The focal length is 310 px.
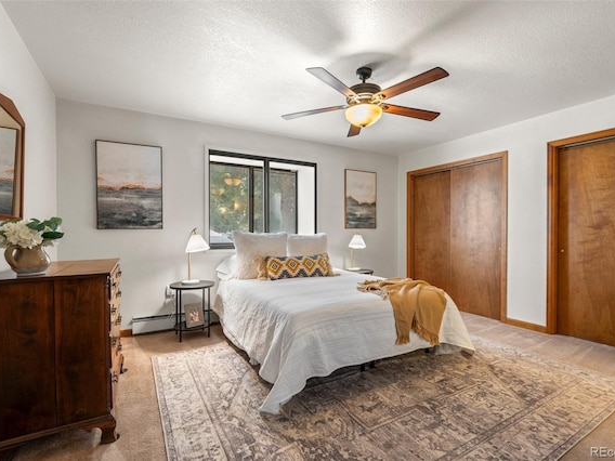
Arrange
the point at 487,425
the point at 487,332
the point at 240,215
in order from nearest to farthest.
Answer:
1. the point at 487,425
2. the point at 487,332
3. the point at 240,215

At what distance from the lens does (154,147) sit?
3530 millimetres

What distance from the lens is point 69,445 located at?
5.57 ft

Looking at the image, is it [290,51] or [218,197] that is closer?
[290,51]

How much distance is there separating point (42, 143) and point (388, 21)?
2907 mm

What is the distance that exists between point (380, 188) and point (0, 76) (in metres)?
4.62

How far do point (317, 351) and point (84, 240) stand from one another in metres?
2.74

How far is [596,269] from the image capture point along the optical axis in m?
3.16

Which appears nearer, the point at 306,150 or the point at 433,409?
the point at 433,409

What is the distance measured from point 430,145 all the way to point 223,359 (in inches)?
164

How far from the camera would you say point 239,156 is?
4071 millimetres

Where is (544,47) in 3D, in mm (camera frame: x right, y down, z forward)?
(1684, -1306, 2164)

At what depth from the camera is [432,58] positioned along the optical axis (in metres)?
2.35

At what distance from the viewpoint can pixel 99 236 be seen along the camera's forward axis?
3297 mm

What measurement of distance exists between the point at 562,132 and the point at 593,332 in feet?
7.10

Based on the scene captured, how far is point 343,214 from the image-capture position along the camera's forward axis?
491cm

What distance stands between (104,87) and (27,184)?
1165 mm

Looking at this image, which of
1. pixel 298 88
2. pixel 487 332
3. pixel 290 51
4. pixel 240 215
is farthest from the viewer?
pixel 240 215

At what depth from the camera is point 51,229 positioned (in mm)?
1805

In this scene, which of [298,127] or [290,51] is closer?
[290,51]

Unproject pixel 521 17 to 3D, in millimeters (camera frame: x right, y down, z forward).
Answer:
(1317, -1310, 1875)

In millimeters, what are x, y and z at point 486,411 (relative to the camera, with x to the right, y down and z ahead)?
(1129, 1143, 1923)

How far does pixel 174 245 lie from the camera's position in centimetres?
365
